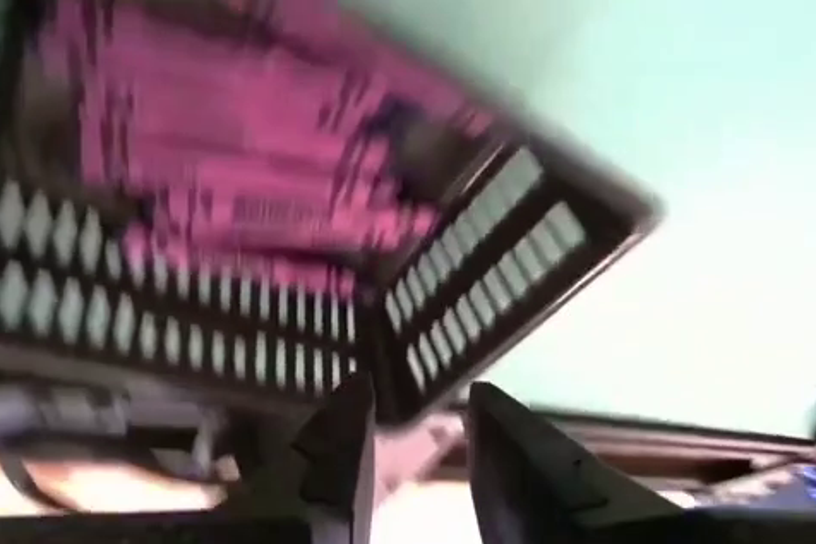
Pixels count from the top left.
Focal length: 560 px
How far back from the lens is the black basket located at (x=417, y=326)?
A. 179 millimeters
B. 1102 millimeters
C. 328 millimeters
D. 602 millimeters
A

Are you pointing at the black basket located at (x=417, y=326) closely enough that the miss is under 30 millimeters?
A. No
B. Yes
B

